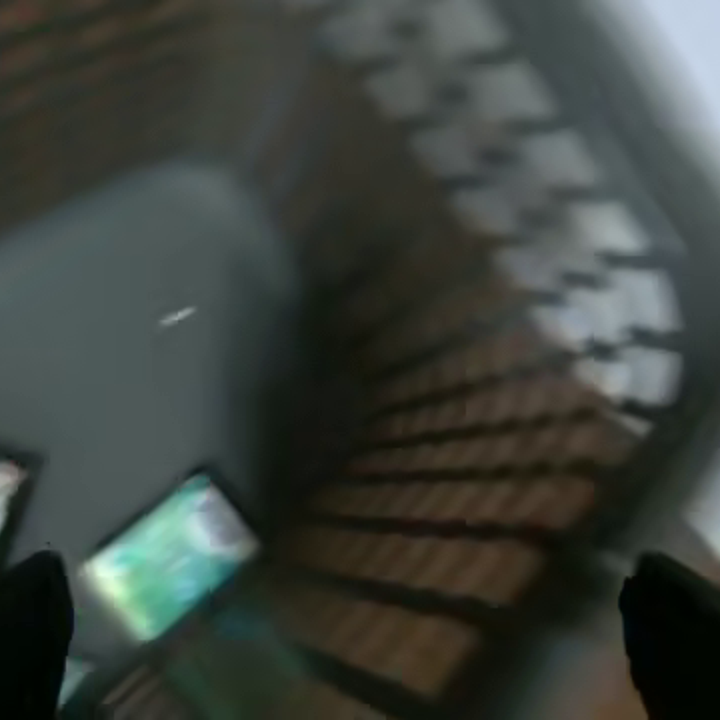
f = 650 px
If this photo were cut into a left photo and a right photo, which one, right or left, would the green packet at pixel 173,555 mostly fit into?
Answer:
left
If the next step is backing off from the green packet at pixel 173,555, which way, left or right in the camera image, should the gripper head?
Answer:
right
